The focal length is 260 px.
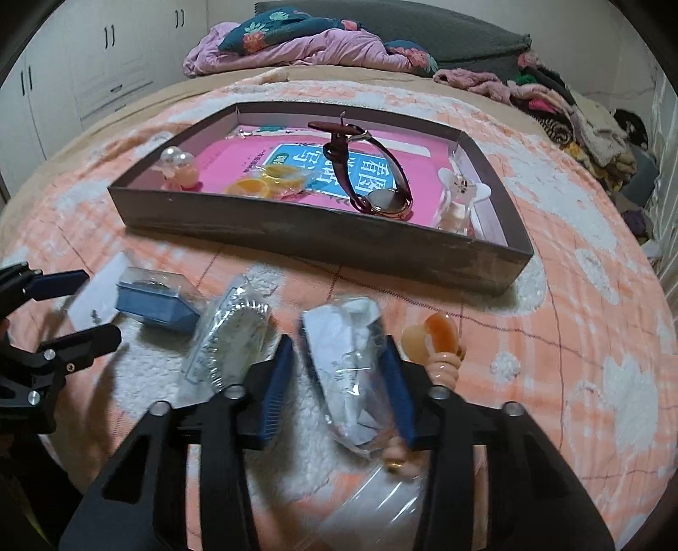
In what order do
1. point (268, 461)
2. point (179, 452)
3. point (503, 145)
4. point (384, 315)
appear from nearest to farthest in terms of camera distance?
point (179, 452), point (268, 461), point (384, 315), point (503, 145)

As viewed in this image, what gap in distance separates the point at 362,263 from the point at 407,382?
0.080 meters

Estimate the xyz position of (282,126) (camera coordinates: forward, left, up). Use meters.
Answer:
(0.296, 0.071, 0.200)

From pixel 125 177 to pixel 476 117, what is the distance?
69.8cm

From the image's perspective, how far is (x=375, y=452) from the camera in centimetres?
9.4

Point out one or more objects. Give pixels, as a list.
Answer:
- clear plastic bag (348,365)

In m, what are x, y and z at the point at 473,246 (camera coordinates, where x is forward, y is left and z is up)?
(0.119, -0.070, 0.016)

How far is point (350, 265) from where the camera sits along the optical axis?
151mm

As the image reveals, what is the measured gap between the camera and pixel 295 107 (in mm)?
279

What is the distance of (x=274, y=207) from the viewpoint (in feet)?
0.413

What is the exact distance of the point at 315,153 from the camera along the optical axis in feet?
0.765

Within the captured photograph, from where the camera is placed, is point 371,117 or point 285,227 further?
point 371,117

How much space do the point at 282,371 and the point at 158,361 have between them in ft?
0.251

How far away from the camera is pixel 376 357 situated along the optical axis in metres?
0.100

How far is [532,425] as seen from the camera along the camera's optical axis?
0.052 metres

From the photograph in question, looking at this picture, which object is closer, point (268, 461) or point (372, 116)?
point (268, 461)

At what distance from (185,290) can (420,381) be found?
11.2 centimetres

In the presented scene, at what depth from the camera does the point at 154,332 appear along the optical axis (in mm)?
119
